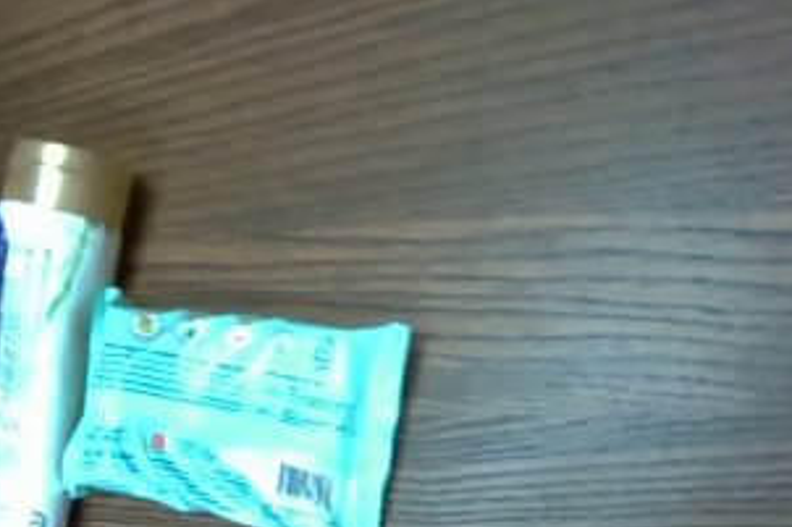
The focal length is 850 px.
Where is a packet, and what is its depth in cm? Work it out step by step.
Location: (237, 426)
Endpoints: (88, 403), (391, 450)
Span in the image = √((391 - 88)² + (450 - 403)²) = 307 px
Real span ≈ 11.8 cm
Distance from the camera = focal length × real span / span in the image = 850 × 11.8 / 307 = 32.7 cm
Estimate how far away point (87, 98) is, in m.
0.380
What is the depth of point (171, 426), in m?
0.314
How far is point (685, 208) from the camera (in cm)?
29.4
